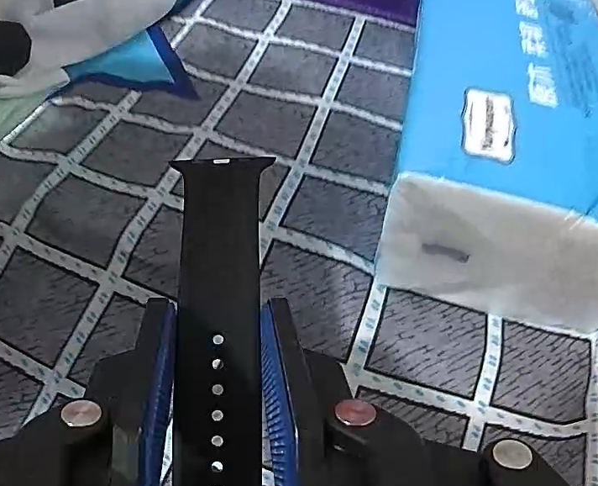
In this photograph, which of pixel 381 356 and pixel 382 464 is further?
pixel 381 356

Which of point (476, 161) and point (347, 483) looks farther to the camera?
point (476, 161)

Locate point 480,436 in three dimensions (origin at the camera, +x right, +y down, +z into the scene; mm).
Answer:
(58, 61, 147)

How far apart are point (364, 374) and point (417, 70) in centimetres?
9.8

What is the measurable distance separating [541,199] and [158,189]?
0.440ft

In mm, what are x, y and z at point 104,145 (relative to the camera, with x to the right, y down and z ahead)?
(-81, -40, 203)

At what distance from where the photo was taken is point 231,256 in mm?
133

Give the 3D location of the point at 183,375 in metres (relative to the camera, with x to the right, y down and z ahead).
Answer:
(-0.026, 0.031, 0.115)

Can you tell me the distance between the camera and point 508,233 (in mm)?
137

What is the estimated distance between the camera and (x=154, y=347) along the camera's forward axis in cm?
9.9

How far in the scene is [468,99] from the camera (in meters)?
0.15

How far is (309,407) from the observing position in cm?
8.7

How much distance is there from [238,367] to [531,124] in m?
0.11

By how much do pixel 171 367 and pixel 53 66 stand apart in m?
0.11

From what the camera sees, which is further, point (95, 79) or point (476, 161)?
point (95, 79)

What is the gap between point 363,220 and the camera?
19.3 centimetres

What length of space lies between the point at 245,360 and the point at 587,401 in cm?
11.8

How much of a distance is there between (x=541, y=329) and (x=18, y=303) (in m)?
0.18

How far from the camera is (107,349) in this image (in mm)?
156

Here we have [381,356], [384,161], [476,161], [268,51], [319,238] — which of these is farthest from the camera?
[268,51]

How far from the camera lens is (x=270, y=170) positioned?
203mm

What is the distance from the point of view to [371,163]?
0.21 meters

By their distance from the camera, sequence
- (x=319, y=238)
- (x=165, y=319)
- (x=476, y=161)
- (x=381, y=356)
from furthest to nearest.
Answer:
(x=319, y=238) > (x=381, y=356) > (x=476, y=161) > (x=165, y=319)
